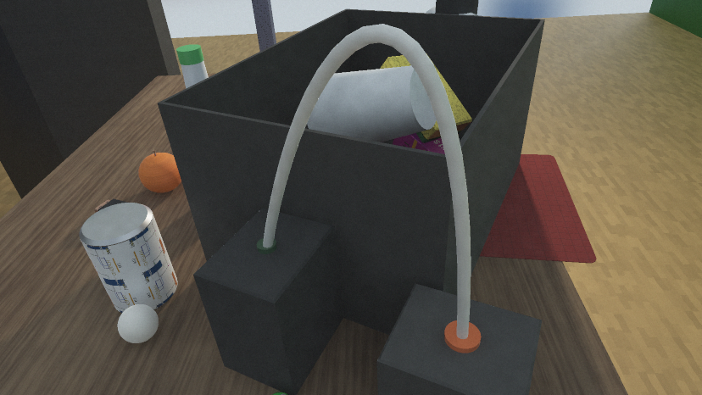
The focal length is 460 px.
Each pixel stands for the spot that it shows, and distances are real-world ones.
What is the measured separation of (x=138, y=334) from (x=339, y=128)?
292 mm

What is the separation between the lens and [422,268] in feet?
1.314

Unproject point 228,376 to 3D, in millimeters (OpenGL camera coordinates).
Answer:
(-120, -175, -443)

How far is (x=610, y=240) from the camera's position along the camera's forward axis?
1.923m

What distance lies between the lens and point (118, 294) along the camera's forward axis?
19.35 inches

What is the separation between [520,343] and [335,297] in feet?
0.599

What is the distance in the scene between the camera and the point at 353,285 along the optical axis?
0.458 m

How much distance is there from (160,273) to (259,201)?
15.2 cm

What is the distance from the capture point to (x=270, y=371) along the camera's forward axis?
0.414 m

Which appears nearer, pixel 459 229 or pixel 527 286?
pixel 459 229

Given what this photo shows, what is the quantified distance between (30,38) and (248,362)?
5.642ft

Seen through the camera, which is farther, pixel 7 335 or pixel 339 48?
pixel 7 335

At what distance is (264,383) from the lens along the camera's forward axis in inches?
17.02

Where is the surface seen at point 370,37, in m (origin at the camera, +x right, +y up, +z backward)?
(0.009, 0.077, -0.222)

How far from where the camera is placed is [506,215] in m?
0.629

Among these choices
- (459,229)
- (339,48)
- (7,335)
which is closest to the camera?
(339,48)

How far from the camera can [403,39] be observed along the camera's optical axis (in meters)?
0.217

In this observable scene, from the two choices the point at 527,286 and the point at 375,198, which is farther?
the point at 527,286

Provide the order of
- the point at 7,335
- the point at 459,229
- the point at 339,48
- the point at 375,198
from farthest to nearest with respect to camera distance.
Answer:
the point at 7,335 > the point at 375,198 > the point at 459,229 > the point at 339,48

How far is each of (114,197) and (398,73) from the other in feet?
1.734

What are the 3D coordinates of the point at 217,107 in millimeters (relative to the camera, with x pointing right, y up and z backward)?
(-153, 103, -521)

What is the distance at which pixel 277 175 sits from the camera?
322mm

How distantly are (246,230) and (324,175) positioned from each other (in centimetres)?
9.3
